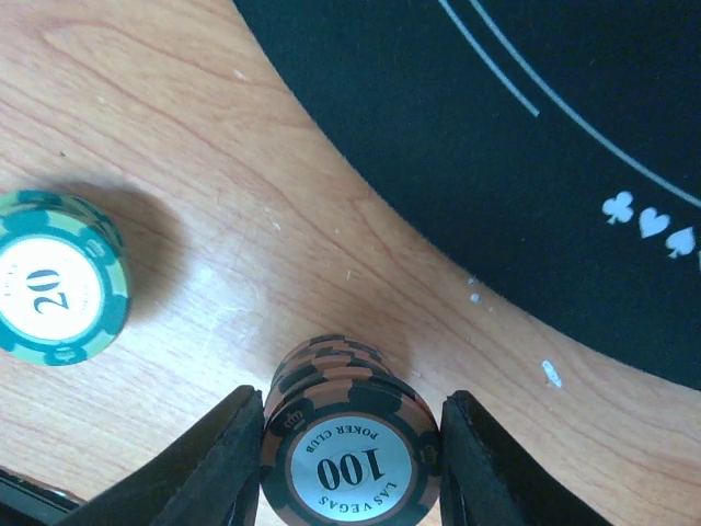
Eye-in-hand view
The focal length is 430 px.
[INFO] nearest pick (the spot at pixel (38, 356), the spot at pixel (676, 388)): The spot at pixel (38, 356).
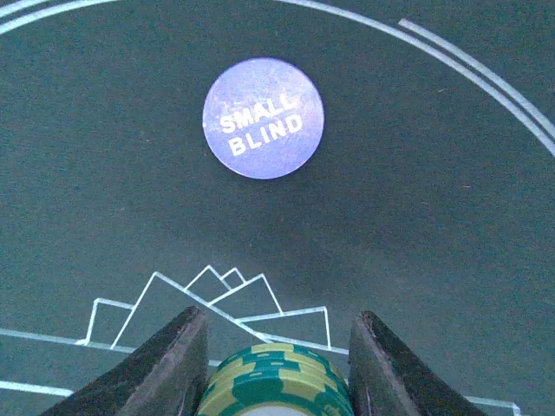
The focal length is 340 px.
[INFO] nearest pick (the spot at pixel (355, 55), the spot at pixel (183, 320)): The spot at pixel (183, 320).
